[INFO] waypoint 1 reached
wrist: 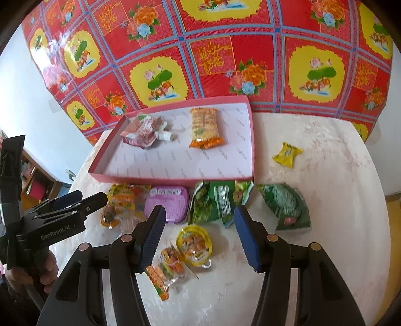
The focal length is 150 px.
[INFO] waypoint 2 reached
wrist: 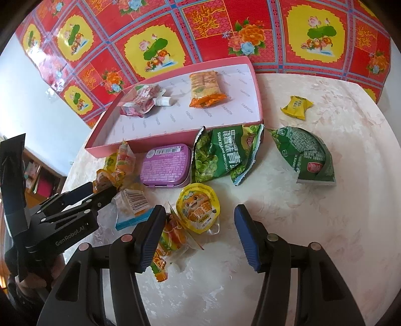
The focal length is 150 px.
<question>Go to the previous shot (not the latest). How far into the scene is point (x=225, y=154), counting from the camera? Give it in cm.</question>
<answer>The range from the camera to point (x=225, y=154) is 21.3 centimetres.</answer>
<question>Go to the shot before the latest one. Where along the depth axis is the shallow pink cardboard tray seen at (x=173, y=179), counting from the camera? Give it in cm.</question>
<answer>Relative to the camera, the shallow pink cardboard tray seen at (x=173, y=179) sits at a depth of 17.5 centimetres.</answer>
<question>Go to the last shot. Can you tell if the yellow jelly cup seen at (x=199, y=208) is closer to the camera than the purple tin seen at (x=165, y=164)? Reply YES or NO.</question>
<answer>YES</answer>
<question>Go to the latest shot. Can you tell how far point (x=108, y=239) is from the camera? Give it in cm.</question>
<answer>From the lens, point (x=108, y=239) is about 14.6 centimetres away.</answer>
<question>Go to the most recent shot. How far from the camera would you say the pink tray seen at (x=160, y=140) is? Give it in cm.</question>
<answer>The pink tray seen at (x=160, y=140) appears at a camera distance of 16.2 centimetres.</answer>
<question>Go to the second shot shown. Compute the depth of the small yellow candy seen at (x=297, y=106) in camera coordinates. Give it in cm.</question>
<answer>The scene depth at the small yellow candy seen at (x=297, y=106) is 14.0 centimetres.</answer>
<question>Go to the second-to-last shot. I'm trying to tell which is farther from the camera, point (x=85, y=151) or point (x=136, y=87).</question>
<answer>As for point (x=85, y=151) and point (x=136, y=87), the farther away is point (x=85, y=151).</answer>
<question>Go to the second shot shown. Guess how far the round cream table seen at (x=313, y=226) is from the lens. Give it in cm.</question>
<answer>The estimated depth of the round cream table seen at (x=313, y=226) from the camera is 9.4 centimetres.</answer>
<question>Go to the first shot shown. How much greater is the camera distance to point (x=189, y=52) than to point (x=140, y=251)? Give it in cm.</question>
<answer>With point (x=140, y=251) set to zero depth, point (x=189, y=52) sits at 12.8 centimetres.</answer>
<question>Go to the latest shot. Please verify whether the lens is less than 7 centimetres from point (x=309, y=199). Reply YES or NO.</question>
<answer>NO</answer>
